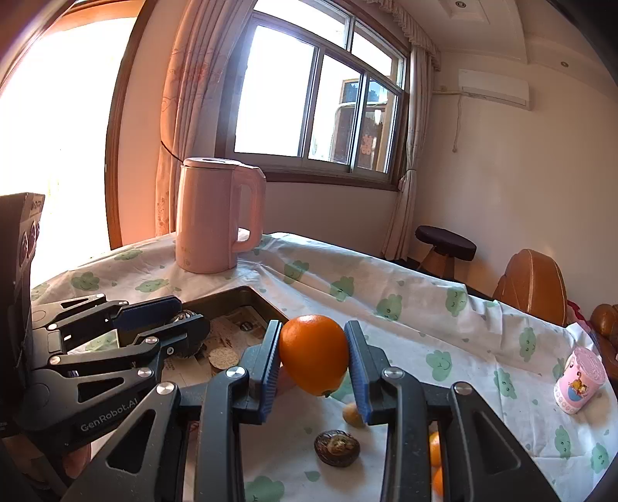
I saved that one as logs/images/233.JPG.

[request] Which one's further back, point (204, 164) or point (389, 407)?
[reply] Point (204, 164).
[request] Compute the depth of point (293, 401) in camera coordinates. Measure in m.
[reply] 0.219 meters.
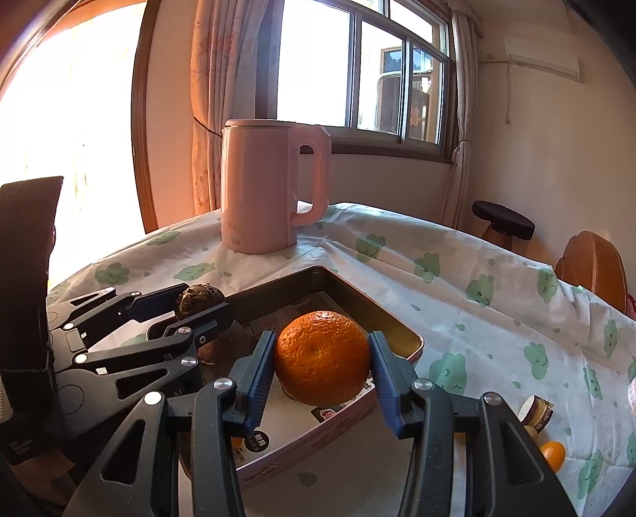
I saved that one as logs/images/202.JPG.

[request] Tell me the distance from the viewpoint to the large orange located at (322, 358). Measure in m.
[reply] 0.095 meters.
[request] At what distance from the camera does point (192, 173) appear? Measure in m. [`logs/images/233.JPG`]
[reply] 0.360 meters.
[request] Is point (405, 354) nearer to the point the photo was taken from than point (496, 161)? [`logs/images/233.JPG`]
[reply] Yep.
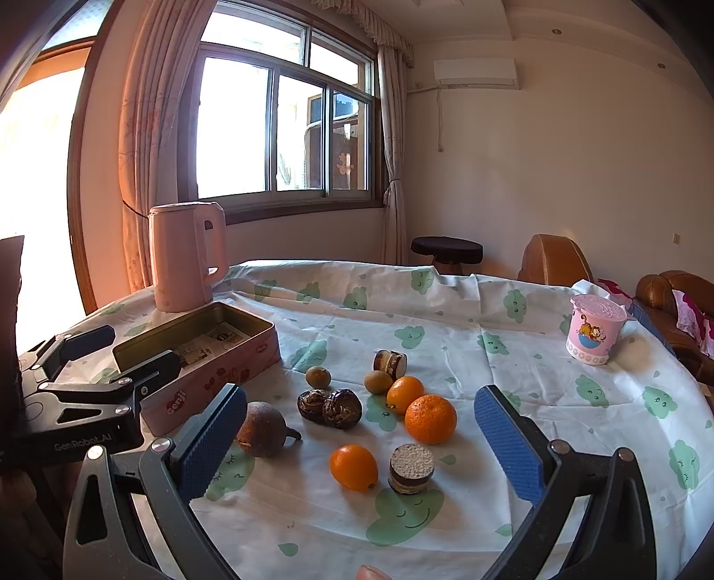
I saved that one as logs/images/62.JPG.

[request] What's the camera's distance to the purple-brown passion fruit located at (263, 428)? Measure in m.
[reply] 0.186 meters.
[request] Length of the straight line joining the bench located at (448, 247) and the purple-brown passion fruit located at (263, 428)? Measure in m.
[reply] 2.026 meters.
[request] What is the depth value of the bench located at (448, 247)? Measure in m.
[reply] 1.986 meters.
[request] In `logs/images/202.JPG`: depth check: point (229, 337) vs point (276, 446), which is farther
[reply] Point (229, 337).
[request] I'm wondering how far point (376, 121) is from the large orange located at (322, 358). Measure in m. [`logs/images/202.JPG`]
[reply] 1.701 meters.
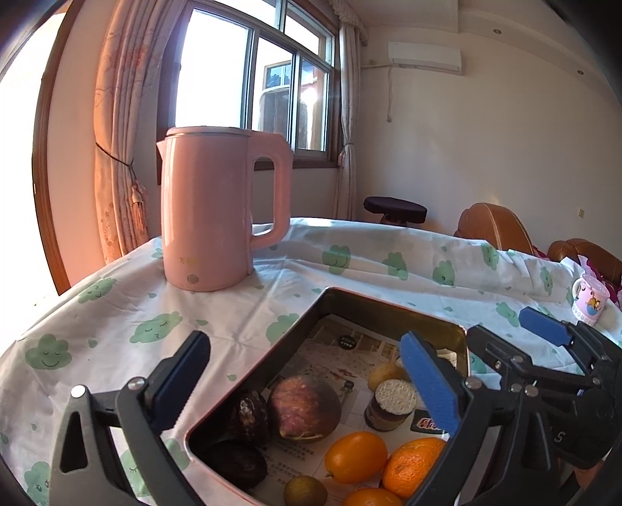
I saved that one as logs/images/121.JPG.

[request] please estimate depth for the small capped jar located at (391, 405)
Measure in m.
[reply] 0.132 meters.
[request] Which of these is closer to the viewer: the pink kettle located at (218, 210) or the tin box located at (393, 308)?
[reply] The tin box.
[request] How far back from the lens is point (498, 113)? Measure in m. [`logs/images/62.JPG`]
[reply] 1.760 meters.
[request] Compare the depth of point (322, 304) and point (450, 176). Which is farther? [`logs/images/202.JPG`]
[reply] Point (450, 176).
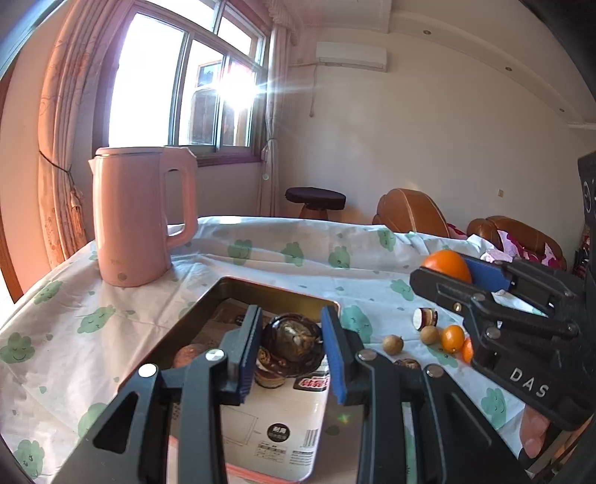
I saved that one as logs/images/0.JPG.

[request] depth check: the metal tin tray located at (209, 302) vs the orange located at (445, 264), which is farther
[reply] The metal tin tray.
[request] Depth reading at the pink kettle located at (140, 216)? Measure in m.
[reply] 0.280 meters.
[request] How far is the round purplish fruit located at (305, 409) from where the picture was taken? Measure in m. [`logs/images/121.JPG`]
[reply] 0.119 meters.
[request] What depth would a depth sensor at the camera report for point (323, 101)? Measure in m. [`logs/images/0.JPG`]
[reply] 2.103 meters.
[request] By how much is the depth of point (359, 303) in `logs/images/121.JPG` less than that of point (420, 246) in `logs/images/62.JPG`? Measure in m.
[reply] 1.843 meters.
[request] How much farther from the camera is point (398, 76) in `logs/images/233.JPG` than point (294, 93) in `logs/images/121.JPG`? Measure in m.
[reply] 0.260 meters.
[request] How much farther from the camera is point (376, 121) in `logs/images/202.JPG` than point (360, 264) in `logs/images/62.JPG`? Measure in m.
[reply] 0.848 meters.
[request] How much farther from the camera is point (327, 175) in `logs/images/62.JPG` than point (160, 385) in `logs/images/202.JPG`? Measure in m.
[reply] 1.735 meters.
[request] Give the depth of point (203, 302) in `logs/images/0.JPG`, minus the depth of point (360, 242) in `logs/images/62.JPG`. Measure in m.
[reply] -1.977 meters.
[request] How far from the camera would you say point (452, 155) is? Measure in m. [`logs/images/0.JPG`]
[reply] 1.911 meters.
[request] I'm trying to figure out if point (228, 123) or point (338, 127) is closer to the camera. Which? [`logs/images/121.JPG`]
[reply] Point (228, 123).
